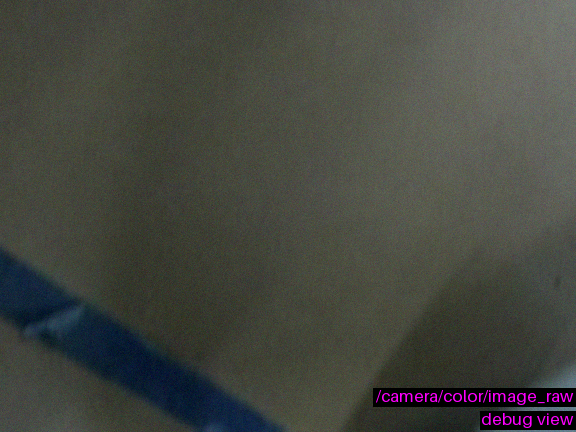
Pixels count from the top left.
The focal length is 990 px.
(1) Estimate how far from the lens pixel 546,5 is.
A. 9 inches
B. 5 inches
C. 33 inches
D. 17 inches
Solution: A.
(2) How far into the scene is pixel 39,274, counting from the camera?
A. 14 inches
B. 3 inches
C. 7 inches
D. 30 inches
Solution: C.
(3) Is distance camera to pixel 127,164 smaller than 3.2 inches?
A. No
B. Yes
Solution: A.
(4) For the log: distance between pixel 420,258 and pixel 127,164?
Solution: 3 inches
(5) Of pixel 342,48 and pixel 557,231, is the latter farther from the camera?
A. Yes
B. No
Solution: A.
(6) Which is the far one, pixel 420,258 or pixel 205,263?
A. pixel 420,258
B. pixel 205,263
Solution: A.
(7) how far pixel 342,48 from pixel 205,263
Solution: 2 inches
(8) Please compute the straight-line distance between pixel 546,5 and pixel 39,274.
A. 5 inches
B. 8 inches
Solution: A.
